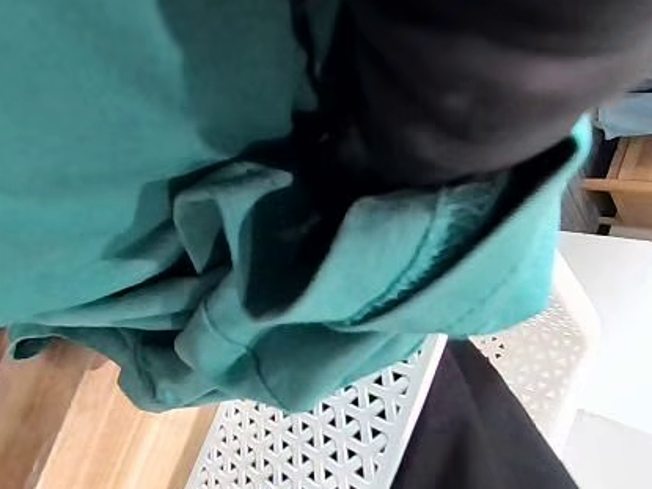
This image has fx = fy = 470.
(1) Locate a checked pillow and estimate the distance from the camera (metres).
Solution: I can't tell, because I don't see any checked pillow.
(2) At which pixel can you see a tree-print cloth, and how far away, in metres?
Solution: I don't see any tree-print cloth in this image.
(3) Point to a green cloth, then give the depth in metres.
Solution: (18, 117), 0.066 metres
